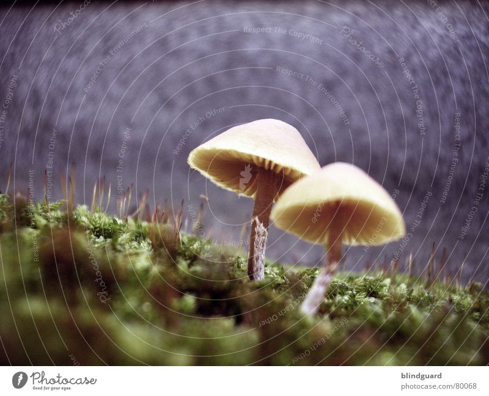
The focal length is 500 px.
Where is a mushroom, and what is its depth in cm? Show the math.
Location: (256, 171)
Edges: (256, 120), (257, 279)
Size in pixels = √((257 - 256)² + (279 - 120)²) = 159 px
Actual size ≈ 3.0 cm
Distance from the camera = focal length · actual size / size in pixels = 500 · 3.0 / 159 = 9.4 cm
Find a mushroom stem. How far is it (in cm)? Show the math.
Location: (261, 221)
Edges: (253, 280), (268, 170)
Size in pixels = √((268 - 253)² + (280 - 170)²) = 111 px
Actual size ≈ 2.1 cm
Distance from the camera = focal length · actual size / size in pixels = 500 · 2.1 / 111 = 9.5 cm
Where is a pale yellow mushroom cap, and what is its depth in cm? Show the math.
Location: (349, 202)
Edges: (277, 201), (401, 213)
Size in pixels = √((401 - 277)² + (213 - 201)²) = 125 px
Actual size ≈ 2.2 cm
Distance from the camera = focal length · actual size / size in pixels = 500 · 2.2 / 125 = 8.8 cm
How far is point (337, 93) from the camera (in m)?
0.10
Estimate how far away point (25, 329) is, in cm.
7.7
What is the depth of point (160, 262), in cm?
8.6
